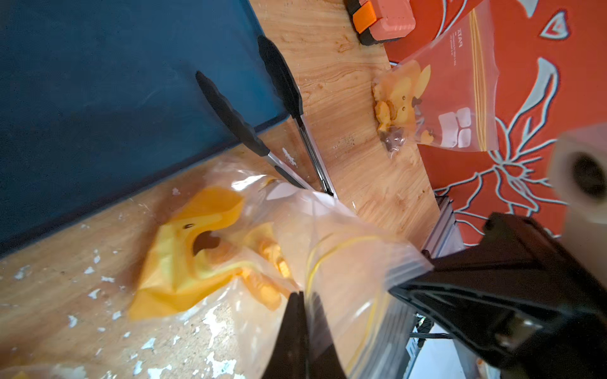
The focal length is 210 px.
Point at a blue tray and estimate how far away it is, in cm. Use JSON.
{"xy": [108, 119], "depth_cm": 17.5}
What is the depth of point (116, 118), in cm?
17.9
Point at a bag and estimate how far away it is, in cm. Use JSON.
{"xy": [435, 95], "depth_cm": 36.2}
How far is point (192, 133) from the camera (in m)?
0.214
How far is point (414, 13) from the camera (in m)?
0.507
